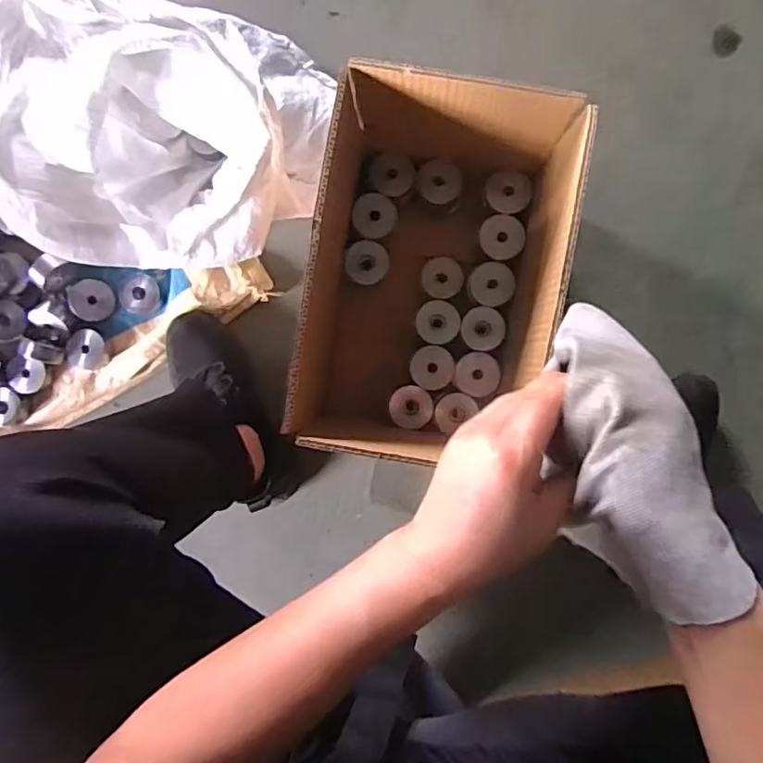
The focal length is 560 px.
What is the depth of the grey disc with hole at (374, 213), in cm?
60.8
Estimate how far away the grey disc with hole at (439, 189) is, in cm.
61.0
